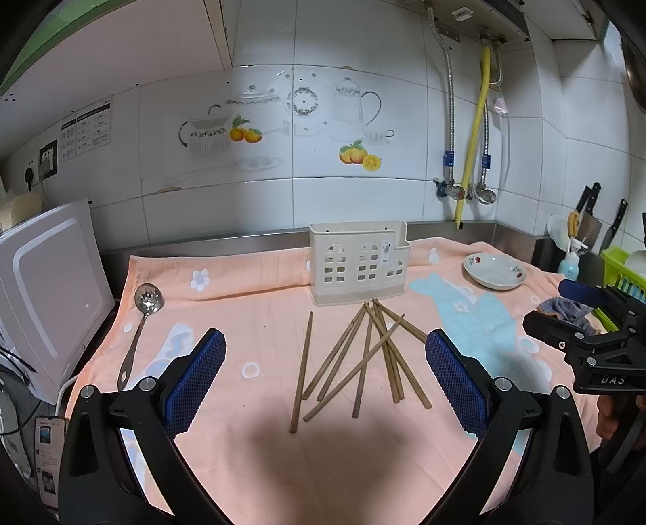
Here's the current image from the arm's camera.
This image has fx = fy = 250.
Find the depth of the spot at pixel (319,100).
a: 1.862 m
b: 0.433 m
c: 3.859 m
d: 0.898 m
b
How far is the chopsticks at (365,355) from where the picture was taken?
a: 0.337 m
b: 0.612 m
a
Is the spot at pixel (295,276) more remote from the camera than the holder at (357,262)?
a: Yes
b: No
a
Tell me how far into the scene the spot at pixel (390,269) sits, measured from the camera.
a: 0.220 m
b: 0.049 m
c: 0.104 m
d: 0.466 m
d
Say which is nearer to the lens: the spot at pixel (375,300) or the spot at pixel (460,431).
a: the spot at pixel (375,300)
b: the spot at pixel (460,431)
b
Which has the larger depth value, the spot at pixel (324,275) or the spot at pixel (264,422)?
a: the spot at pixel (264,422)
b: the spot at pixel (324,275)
b
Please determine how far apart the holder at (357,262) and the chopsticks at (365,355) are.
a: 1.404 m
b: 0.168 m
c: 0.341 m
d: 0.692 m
b
